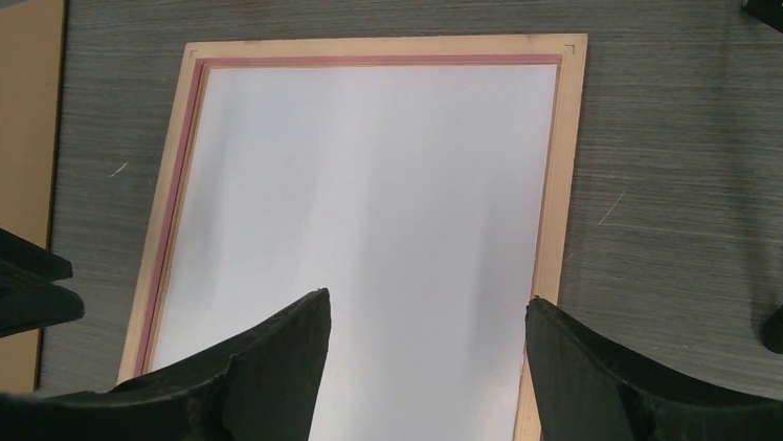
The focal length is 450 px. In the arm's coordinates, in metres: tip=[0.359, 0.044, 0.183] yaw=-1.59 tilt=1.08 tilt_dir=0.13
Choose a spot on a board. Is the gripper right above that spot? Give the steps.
Board: pixel (370, 156)
Going straight down, the gripper lands at: (495, 319)
Offset right in the picture ≈ -0.094 m
Offset up in the picture ≈ 0.125 m
Picture right, in the arm's axes = (cos(yaw), sin(yaw)) = (cos(-1.59), sin(-1.59)) = (-0.019, -1.000)
Picture up, in the arm's axes = (-sin(yaw), cos(yaw)) = (1.000, -0.019)
Move = offset right × picture right + offset up × picture up = -0.094 × (-0.019, -1.000) + 0.125 × (1.000, -0.019) = (0.127, 0.092) m
Goal = tip + move = (0.359, 0.044) + (0.127, 0.092) = (0.486, 0.136) m
Distance to move = √(0.127² + 0.092²) = 0.157 m
Lined up (within 0.02 m)? 0.157 ≥ 0.02, so no
